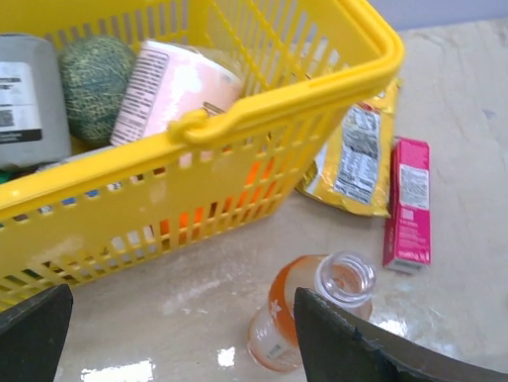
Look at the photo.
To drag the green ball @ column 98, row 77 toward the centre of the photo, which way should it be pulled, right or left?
right

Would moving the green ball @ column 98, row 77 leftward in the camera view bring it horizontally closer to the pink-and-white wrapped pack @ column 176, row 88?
no

